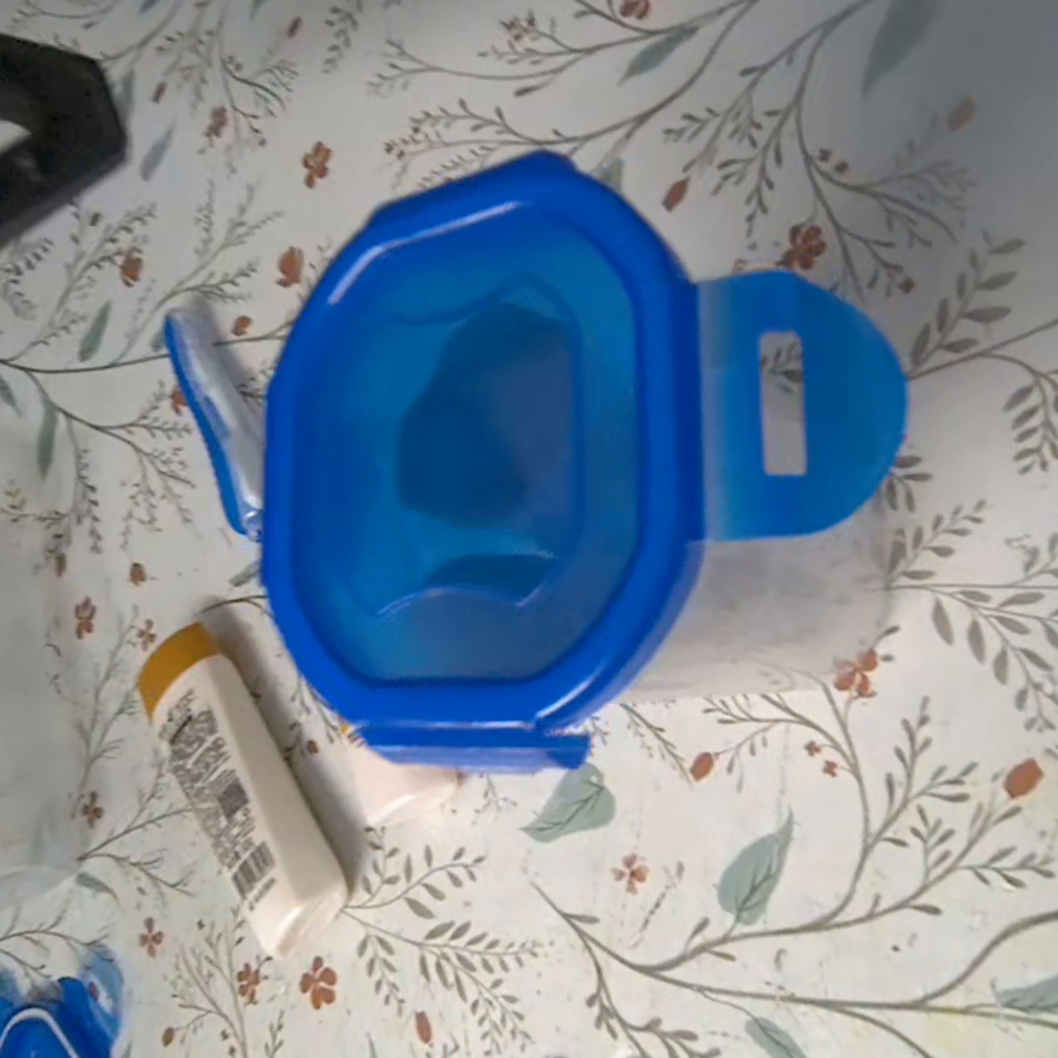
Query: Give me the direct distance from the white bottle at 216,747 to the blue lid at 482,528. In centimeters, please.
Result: 23.4 cm
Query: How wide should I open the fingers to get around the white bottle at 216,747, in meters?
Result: 0.037 m
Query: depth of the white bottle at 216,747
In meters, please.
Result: 0.344 m
